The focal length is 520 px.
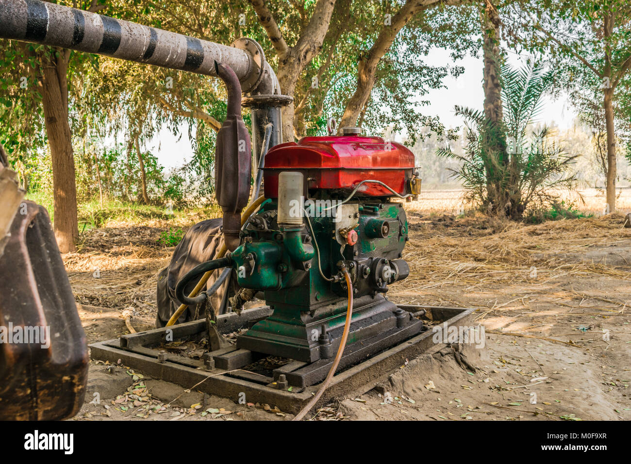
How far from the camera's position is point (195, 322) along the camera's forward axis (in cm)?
336

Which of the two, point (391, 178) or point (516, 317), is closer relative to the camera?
point (391, 178)

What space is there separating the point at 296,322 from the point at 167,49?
2122 millimetres

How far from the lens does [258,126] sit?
12.6 ft

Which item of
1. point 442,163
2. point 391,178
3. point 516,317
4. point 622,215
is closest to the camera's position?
point 391,178

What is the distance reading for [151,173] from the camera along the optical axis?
523 inches

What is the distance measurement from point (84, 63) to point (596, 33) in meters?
11.9

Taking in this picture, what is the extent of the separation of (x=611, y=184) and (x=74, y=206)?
1067cm

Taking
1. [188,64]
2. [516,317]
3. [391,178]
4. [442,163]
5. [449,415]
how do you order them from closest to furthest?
[449,415]
[391,178]
[188,64]
[516,317]
[442,163]

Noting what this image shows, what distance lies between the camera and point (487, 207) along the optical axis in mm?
10961

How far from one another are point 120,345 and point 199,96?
8210mm

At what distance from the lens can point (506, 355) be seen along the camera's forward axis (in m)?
3.61

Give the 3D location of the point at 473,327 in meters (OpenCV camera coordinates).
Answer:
(1.14, 0.69, 3.72)

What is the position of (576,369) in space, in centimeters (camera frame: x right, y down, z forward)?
(167, 88, 331)

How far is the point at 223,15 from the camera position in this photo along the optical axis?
872 centimetres

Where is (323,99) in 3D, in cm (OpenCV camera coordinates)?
(18, -286, 1118)

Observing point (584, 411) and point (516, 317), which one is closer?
point (584, 411)

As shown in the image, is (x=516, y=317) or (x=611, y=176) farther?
(x=611, y=176)

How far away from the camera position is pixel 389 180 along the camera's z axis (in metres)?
3.09

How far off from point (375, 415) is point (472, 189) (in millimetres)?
9495

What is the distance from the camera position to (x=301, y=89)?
1000 cm

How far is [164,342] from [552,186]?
9499mm

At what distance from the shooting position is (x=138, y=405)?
8.33 ft
